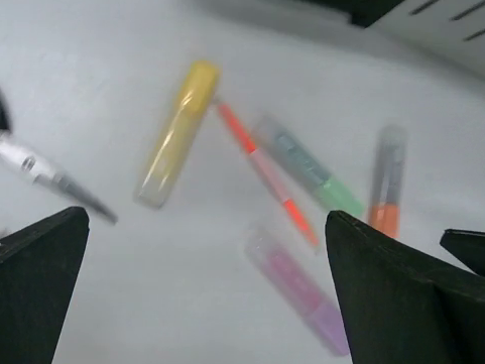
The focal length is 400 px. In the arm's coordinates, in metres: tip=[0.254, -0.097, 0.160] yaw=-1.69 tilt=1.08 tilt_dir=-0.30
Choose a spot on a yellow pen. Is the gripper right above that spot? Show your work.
Yellow pen: pixel (190, 105)
Going straight down, the gripper lands at: (146, 226)
Gap right in the picture ≈ 0.028 m
Gap up in the picture ≈ 0.090 m
Picture right, in the arm's axes = (cos(yaw), sin(yaw)) = (cos(-1.69), sin(-1.69)) = (-0.119, -0.993)
Picture up, in the arm's axes = (-sin(yaw), cos(yaw)) = (0.993, -0.119)
Move = gap right * picture right + gap up * picture up = 0.028 * (-0.119, -0.993) + 0.090 * (0.993, -0.119) = (0.086, -0.039) m
Target = tip + move = (0.254, -0.097) + (0.086, -0.039) = (0.340, -0.136) m
Distance to move = sqrt(0.086^2 + (-0.039)^2) = 0.094 m
Lined up (within 0.02 m)? 0.094 >= 0.02, so no
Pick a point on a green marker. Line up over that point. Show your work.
Green marker: pixel (275, 139)
Going straight down, the gripper lands at: (146, 226)
Gap right in the picture ≈ 0.098 m
Gap up in the picture ≈ 0.069 m
Picture right, in the arm's axes = (cos(yaw), sin(yaw)) = (cos(-1.69), sin(-1.69)) = (-0.119, -0.993)
Picture up, in the arm's axes = (-sin(yaw), cos(yaw)) = (0.993, -0.119)
Move = gap right * picture right + gap up * picture up = 0.098 * (-0.119, -0.993) + 0.069 * (0.993, -0.119) = (0.057, -0.106) m
Target = tip + move = (0.254, -0.097) + (0.057, -0.106) = (0.311, -0.203) m
Distance to move = sqrt(0.057^2 + (-0.106)^2) = 0.120 m
Already lined up (within 0.02 m)? 0.120 >= 0.02, so no
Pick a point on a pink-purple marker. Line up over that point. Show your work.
Pink-purple marker: pixel (266, 253)
Going straight down, the gripper lands at: (146, 226)
Gap right in the picture ≈ 0.094 m
Gap up in the picture ≈ -0.021 m
Picture right, in the arm's axes = (cos(yaw), sin(yaw)) = (cos(-1.69), sin(-1.69)) = (-0.119, -0.993)
Picture up, in the arm's axes = (-sin(yaw), cos(yaw)) = (0.993, -0.119)
Move = gap right * picture right + gap up * picture up = 0.094 * (-0.119, -0.993) + (-0.021) * (0.993, -0.119) = (-0.032, -0.091) m
Target = tip + move = (0.254, -0.097) + (-0.032, -0.091) = (0.222, -0.188) m
Distance to move = sqrt((-0.032)^2 + (-0.091)^2) = 0.096 m
Already lined up (within 0.02 m)? 0.096 >= 0.02, so no
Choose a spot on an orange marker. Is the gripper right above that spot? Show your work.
Orange marker: pixel (261, 162)
Going straight down, the gripper lands at: (146, 226)
Gap right in the picture ≈ 0.090 m
Gap up in the picture ≈ 0.052 m
Picture right, in the arm's axes = (cos(yaw), sin(yaw)) = (cos(-1.69), sin(-1.69)) = (-0.119, -0.993)
Picture up, in the arm's axes = (-sin(yaw), cos(yaw)) = (0.993, -0.119)
Move = gap right * picture right + gap up * picture up = 0.090 * (-0.119, -0.993) + 0.052 * (0.993, -0.119) = (0.041, -0.096) m
Target = tip + move = (0.254, -0.097) + (0.041, -0.096) = (0.295, -0.193) m
Distance to move = sqrt(0.041^2 + (-0.096)^2) = 0.104 m
Lined up (within 0.02 m)? 0.104 >= 0.02, so no
